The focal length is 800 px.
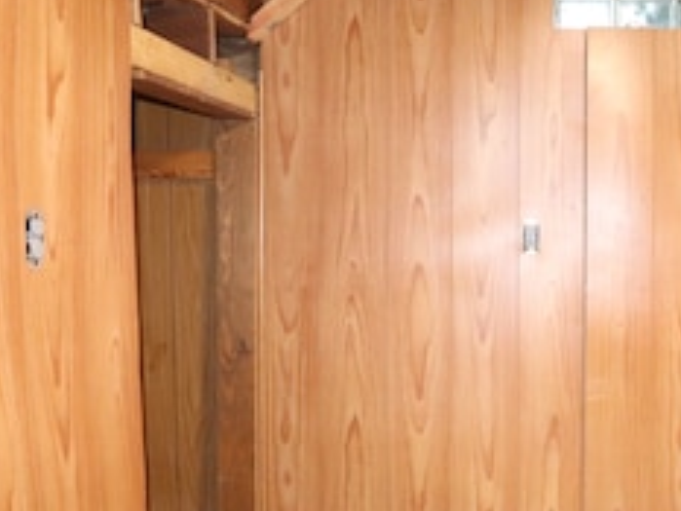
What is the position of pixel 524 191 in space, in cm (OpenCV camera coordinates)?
(70, -24, 297)

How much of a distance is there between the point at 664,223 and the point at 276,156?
1479mm

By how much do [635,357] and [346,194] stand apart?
126cm

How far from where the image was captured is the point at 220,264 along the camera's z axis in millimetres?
3220

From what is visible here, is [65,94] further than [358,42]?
No

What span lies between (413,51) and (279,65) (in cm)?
50

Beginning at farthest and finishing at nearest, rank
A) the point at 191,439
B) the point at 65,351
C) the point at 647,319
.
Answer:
the point at 191,439 → the point at 647,319 → the point at 65,351

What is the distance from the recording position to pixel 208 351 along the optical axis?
3397 mm

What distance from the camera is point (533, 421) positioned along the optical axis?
2964 millimetres

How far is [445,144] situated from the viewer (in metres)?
3.04

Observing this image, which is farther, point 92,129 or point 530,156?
point 530,156

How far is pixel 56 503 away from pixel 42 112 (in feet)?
2.82

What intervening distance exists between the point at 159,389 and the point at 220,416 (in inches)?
14.6

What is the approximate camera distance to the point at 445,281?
120 inches

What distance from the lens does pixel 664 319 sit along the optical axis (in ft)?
9.31

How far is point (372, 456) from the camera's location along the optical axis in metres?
3.11

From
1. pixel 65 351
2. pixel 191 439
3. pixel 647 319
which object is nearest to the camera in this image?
pixel 65 351

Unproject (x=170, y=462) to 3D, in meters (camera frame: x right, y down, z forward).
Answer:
(-0.63, 0.84, 3.48)

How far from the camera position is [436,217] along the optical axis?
305cm

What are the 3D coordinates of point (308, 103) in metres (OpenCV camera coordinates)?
(-0.08, -0.56, 3.15)

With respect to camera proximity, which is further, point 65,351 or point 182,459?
point 182,459

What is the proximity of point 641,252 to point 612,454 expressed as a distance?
2.58 ft

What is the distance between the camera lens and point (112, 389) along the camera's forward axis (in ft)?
7.29
